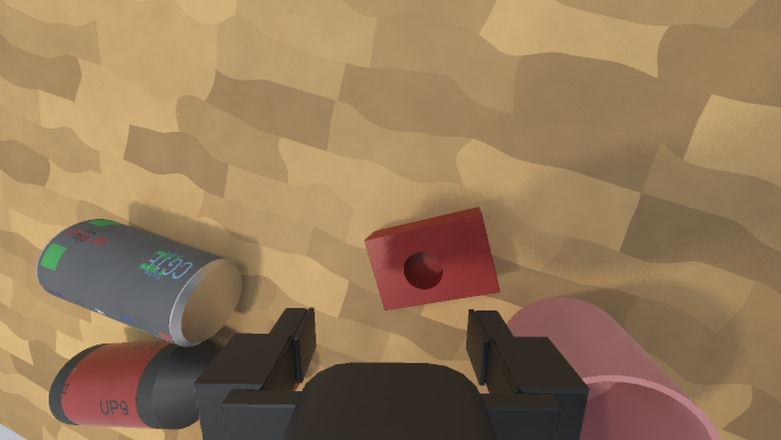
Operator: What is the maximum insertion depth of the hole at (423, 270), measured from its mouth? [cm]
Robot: 2
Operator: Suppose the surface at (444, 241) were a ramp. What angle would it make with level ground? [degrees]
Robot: 0
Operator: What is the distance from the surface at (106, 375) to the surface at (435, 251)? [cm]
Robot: 27
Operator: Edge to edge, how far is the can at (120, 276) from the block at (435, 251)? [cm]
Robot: 11
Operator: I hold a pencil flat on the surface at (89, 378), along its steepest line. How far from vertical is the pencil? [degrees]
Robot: 47
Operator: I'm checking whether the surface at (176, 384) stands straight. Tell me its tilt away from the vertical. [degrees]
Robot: 45
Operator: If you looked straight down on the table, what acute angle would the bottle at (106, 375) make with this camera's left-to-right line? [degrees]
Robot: 10
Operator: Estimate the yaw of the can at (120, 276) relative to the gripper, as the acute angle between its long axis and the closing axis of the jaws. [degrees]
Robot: 13
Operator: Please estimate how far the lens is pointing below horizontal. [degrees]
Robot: 73
